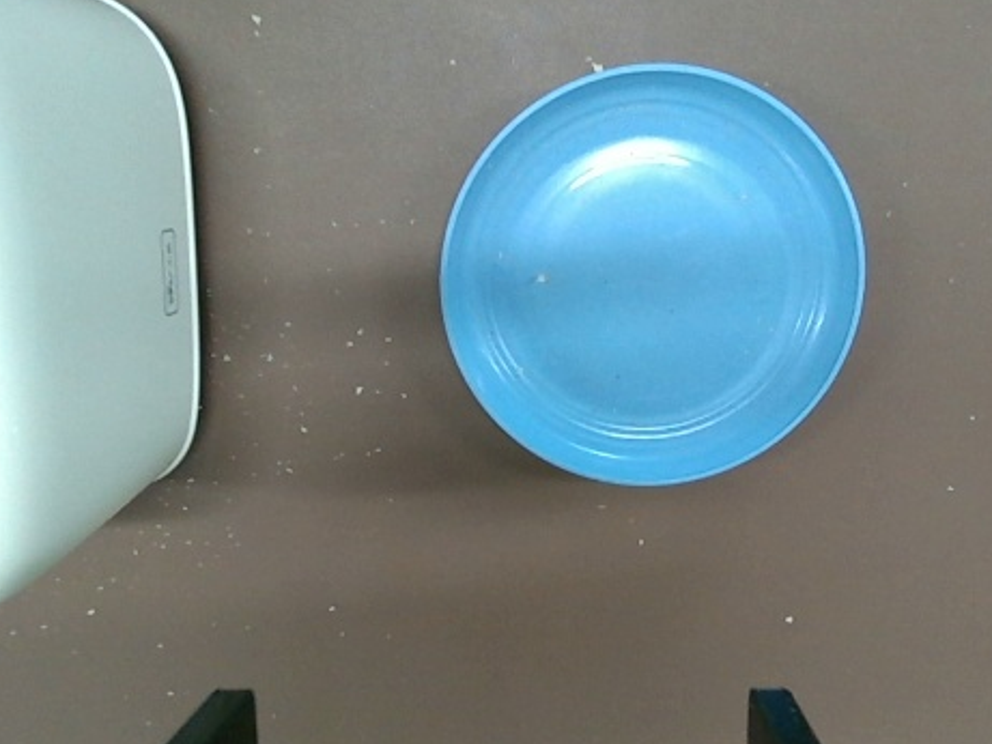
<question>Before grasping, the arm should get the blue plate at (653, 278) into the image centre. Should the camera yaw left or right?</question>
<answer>right</answer>
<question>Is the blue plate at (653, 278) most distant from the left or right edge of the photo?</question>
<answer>left</answer>
